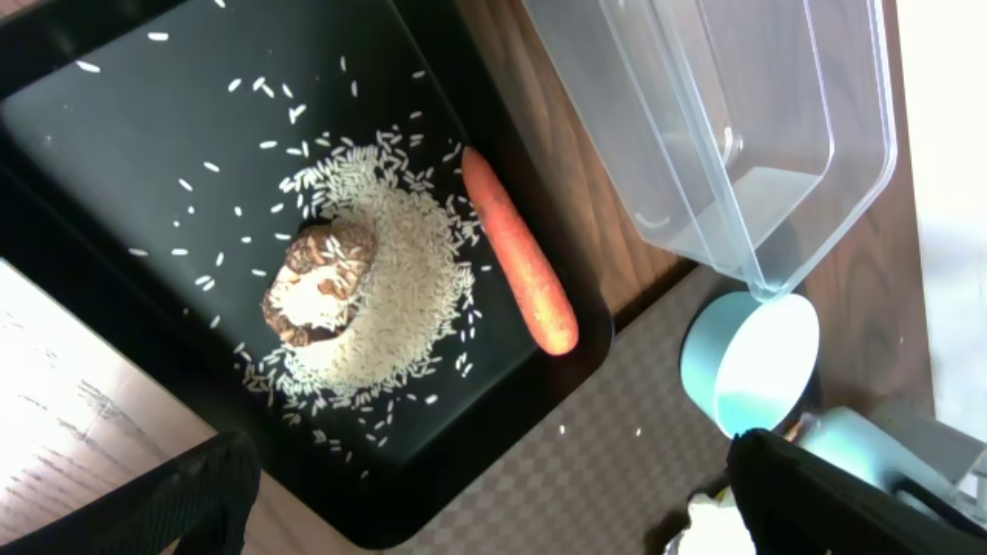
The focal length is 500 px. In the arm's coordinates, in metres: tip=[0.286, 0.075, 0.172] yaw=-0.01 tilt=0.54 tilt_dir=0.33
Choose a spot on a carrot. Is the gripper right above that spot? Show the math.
Carrot: pixel (540, 293)
Where the gripper would land: (325, 265)
Gap right in the image ~ 0.116 m
Gap up in the image ~ -0.030 m
Image right, in the arm's axes = (cos(yaw), sin(yaw)) = (cos(-0.01), sin(-0.01)) = (1.000, -0.010)
Image up, in the arm's axes = (-sin(yaw), cos(yaw)) = (0.010, 1.000)
Move = gap right * image right + gap up * image up = 0.116 * (1.000, -0.010) + (-0.030) * (0.010, 1.000) = (0.116, -0.031) m
Target = tip + move = (0.286, 0.075) + (0.116, -0.031) = (0.402, 0.044) m
Length of the move = sqrt(0.116**2 + (-0.031)**2) = 0.120 m
Lined up (within 0.02 m)? 0.120 >= 0.02, so no
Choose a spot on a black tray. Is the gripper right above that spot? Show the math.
Black tray: pixel (114, 131)
Where the gripper would land: (325, 265)
Gap right in the image ~ -0.072 m
Gap up in the image ~ 0.058 m
Image right, in the arm's axes = (cos(yaw), sin(yaw)) = (cos(-0.01), sin(-0.01)) = (1.000, -0.010)
Image up, in the arm's axes = (-sin(yaw), cos(yaw)) = (0.010, 1.000)
Move = gap right * image right + gap up * image up = -0.072 * (1.000, -0.010) + 0.058 * (0.010, 1.000) = (-0.071, 0.059) m
Target = tip + move = (0.286, 0.075) + (-0.071, 0.059) = (0.215, 0.134) m
Length of the move = sqrt((-0.071)**2 + 0.059**2) = 0.092 m
Lined up (within 0.02 m)? 0.092 >= 0.02, so no
